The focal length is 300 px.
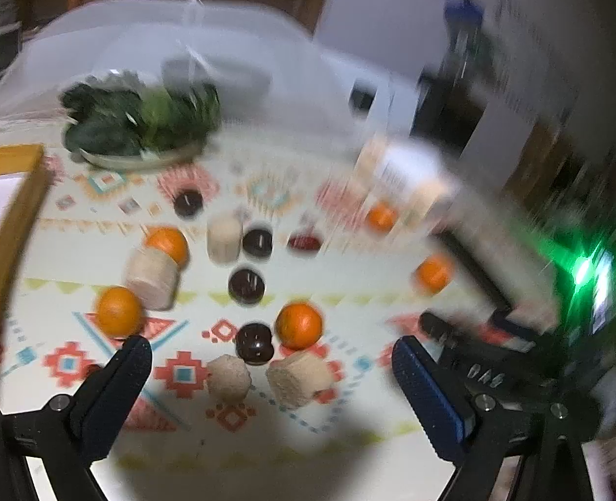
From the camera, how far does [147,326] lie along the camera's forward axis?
17.6 cm

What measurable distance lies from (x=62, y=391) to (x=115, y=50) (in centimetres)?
54.1

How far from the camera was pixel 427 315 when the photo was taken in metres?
0.223

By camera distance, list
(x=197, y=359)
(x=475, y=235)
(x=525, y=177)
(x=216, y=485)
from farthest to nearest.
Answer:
(x=525, y=177) → (x=475, y=235) → (x=197, y=359) → (x=216, y=485)

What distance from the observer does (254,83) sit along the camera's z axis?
0.392m

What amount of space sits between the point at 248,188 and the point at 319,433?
25.6cm

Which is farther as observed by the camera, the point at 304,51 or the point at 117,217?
the point at 304,51

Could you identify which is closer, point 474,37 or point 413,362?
point 413,362

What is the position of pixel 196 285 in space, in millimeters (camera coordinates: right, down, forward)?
(-83, 27, 214)

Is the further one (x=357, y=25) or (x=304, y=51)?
(x=357, y=25)

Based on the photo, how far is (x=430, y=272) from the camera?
295 millimetres

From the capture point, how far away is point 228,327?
0.200m

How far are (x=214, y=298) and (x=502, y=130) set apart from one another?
2.490 metres

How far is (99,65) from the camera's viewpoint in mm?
367

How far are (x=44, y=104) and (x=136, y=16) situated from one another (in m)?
0.218

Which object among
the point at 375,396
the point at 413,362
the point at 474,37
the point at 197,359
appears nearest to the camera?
the point at 413,362

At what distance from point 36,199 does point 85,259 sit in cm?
10.0

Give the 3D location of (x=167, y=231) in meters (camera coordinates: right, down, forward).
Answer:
(-0.101, -0.014, 0.200)

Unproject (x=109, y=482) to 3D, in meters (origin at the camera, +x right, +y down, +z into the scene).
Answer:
(-0.101, 0.126, 0.098)

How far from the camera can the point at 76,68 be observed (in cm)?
33.4

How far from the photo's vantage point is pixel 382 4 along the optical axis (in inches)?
42.78

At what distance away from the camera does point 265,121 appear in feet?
1.402

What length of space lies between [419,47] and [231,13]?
138.1 centimetres
